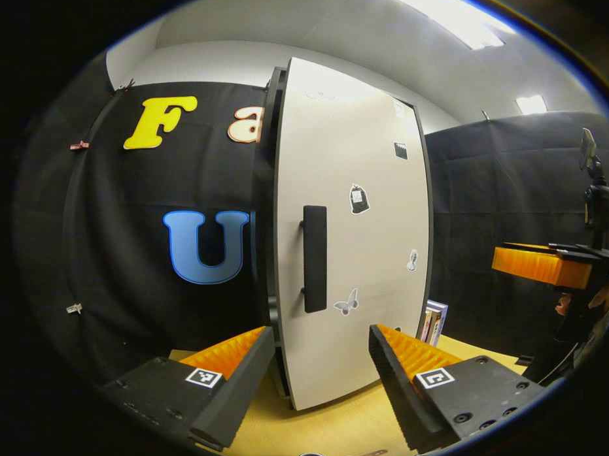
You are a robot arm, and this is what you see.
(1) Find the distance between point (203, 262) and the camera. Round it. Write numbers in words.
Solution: twenty-eight inches
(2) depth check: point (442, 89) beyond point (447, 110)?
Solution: no
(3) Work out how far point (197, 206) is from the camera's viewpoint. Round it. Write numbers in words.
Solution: twenty-eight inches
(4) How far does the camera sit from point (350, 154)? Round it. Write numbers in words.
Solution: twelve inches
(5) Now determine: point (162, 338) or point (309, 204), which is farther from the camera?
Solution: point (162, 338)
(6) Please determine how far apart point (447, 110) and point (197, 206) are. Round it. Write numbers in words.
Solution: one hundred twenty-five inches
